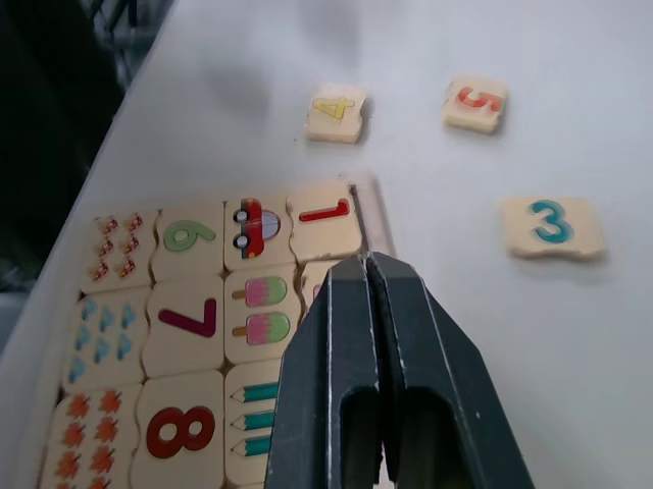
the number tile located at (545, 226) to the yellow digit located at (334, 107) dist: 11.3 centimetres
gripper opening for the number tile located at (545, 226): 3.8 centimetres
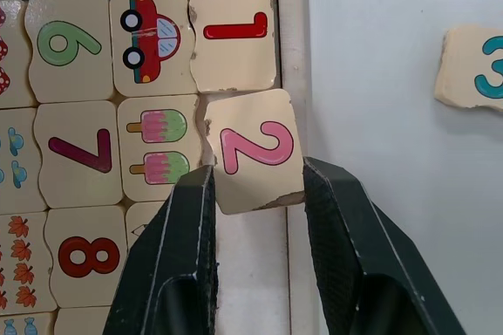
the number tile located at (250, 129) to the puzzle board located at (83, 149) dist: 5.9 centimetres
